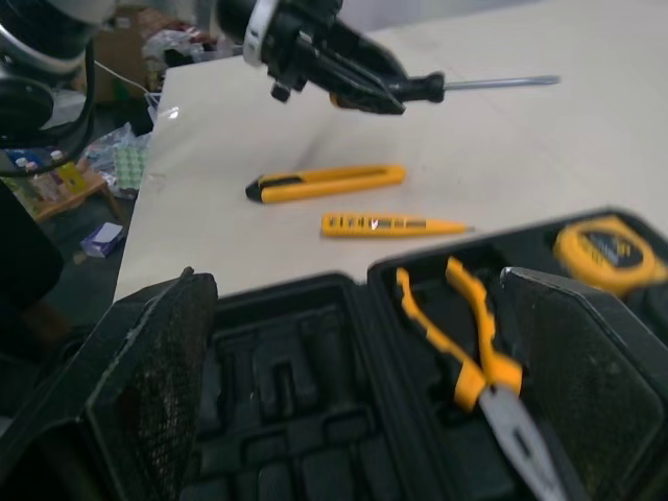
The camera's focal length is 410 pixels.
Would pixel (332,430) be more than 40 centimetres from the camera in this shot?

No

Compute the depth of pixel (475,285) in camera coordinates.

24.6 centimetres

How much larger is the depth of pixel (232,25) than that of pixel (595,436)?

20.2 centimetres

Is pixel (299,304) in excess of 13 centimetres from the lens?

Yes

Work out how far pixel (582,330) is from the camera's viewpoint.

6.9 centimetres

If you stretched a string from pixel (505,397) straight to pixel (332,430), how long would it be?

8.7 centimetres

